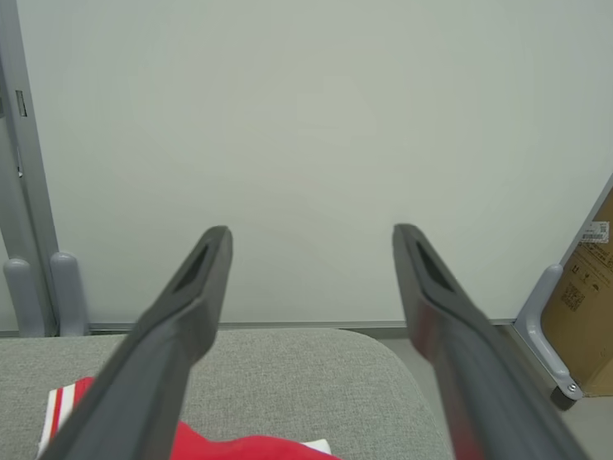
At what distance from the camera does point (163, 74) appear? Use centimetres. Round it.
Depth: 50cm.
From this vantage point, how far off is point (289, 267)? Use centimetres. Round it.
Roughly 72cm from the viewpoint.
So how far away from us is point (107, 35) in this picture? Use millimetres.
Depth: 468mm.
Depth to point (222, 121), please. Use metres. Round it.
Depth: 0.55m.
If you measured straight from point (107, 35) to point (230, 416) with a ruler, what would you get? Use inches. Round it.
Close to 17in.
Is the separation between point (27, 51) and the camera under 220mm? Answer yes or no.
no
